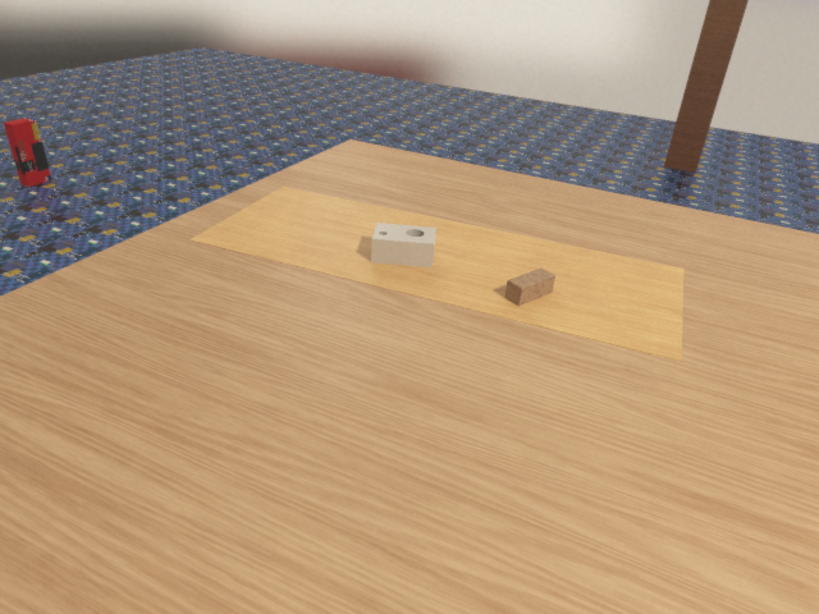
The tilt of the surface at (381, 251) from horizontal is 90°.
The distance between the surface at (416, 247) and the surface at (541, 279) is 5.7 inches.
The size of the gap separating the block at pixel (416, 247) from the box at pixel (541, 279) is 3.8 inches.
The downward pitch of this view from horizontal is 31°.
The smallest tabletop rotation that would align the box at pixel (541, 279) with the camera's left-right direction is 38°.
